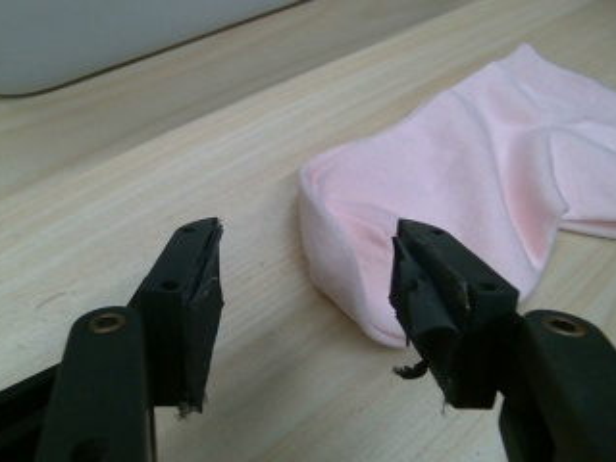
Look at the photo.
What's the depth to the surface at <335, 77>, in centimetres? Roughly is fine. approx. 20 centimetres
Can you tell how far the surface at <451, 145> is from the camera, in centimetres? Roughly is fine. approx. 18 centimetres
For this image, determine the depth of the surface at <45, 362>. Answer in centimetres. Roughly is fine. approx. 11 centimetres
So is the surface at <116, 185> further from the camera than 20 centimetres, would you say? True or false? false
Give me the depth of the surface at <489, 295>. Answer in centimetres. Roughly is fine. approx. 7 centimetres
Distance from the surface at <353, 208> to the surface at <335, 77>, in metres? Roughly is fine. approx. 0.08 metres
